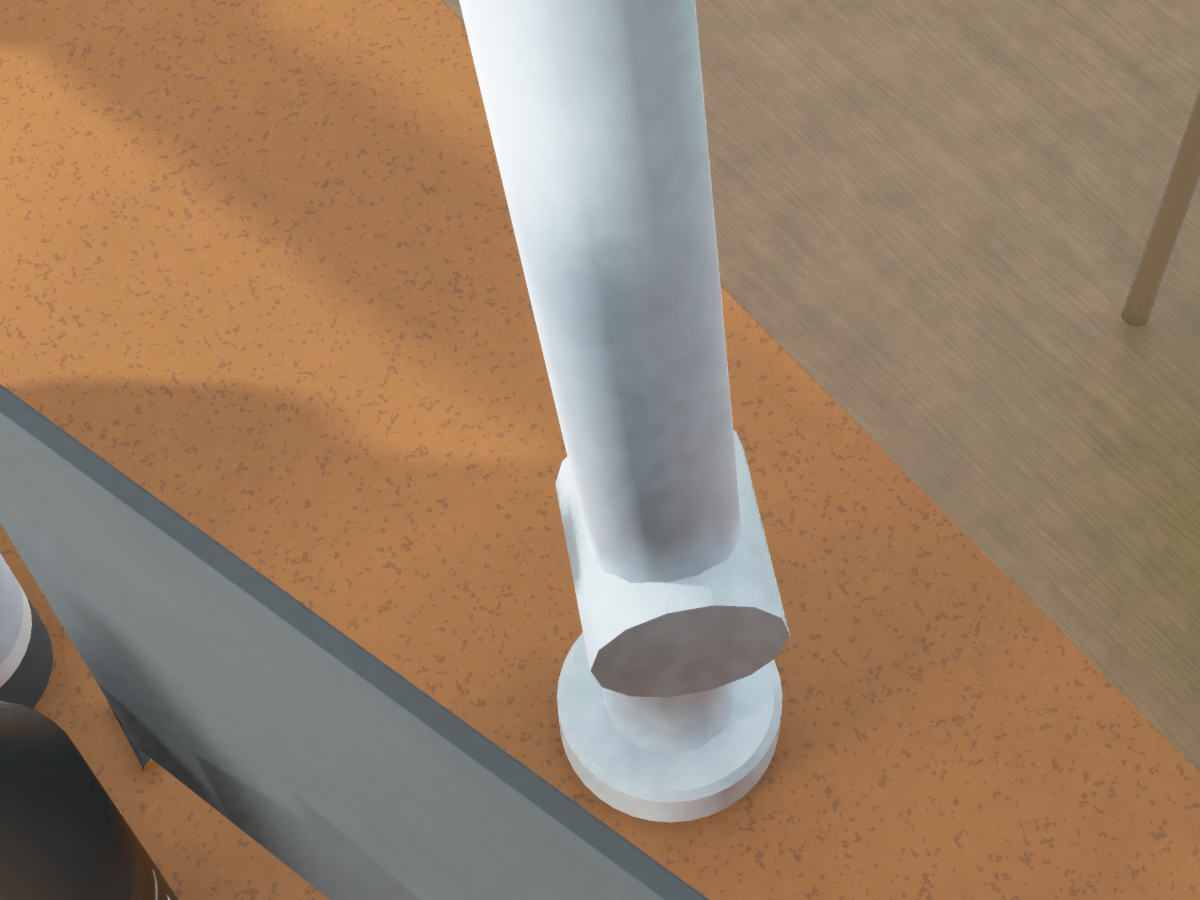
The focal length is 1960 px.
Find the distance between the spot at pixel (2, 607) and the camera. The camera is 942 millimetres from the spot at pixel (2, 607).
Find the distance between the spot at pixel (470, 75) and the camera. The camera is 1219 millimetres from the spot at pixel (470, 75).
Find the distance between the spot at pixel (573, 607) and the camera. The camera is 1026 millimetres from the spot at pixel (573, 607).
Find the distance between the spot at pixel (649, 766) and the camera. The camera is 942 millimetres from the spot at pixel (649, 766).
Find the distance between the spot at pixel (438, 660) and the camera. The camera is 1013 millimetres from the spot at pixel (438, 660).
